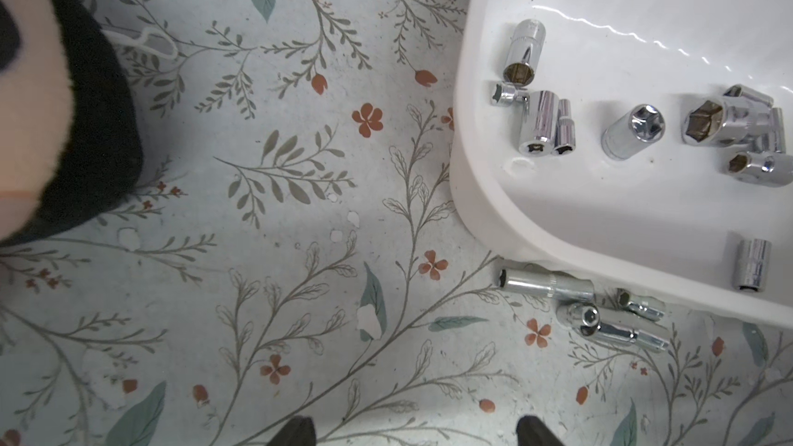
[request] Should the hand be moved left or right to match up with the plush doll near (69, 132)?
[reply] For the plush doll near (69, 132), it's left.
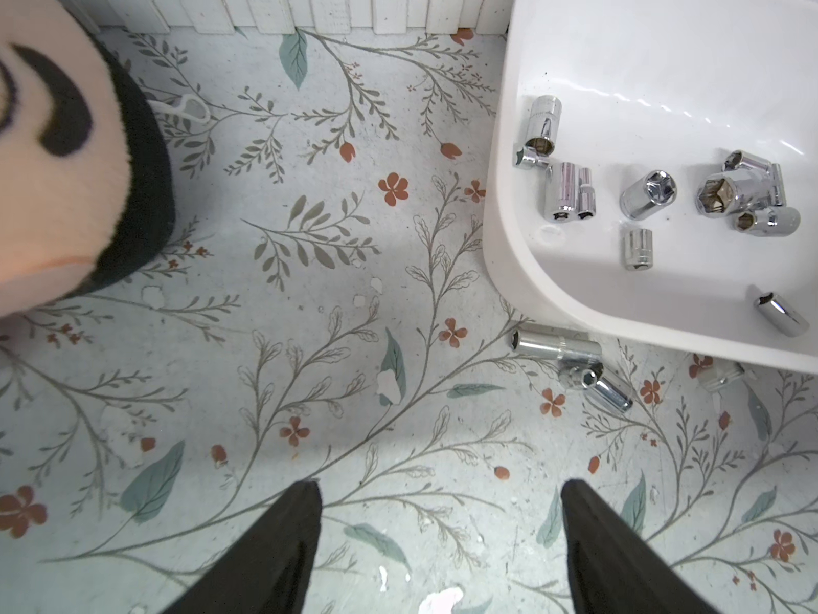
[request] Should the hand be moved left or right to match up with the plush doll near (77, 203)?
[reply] For the plush doll near (77, 203), it's left.
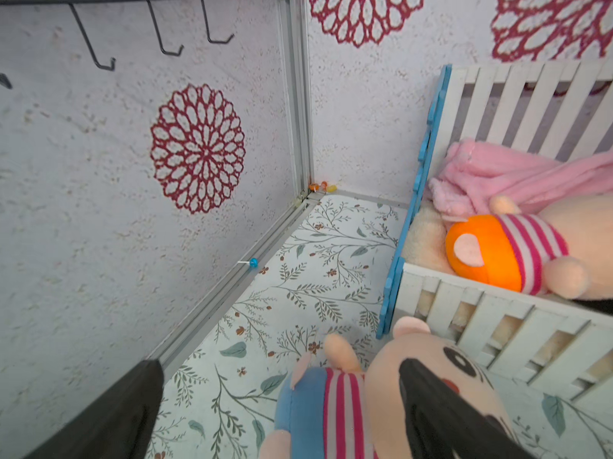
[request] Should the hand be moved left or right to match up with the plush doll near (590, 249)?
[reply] For the plush doll near (590, 249), it's right.
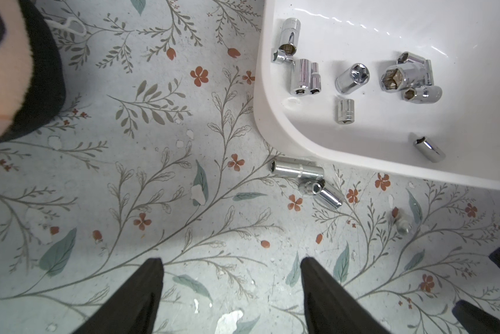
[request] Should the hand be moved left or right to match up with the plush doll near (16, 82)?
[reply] For the plush doll near (16, 82), it's left.
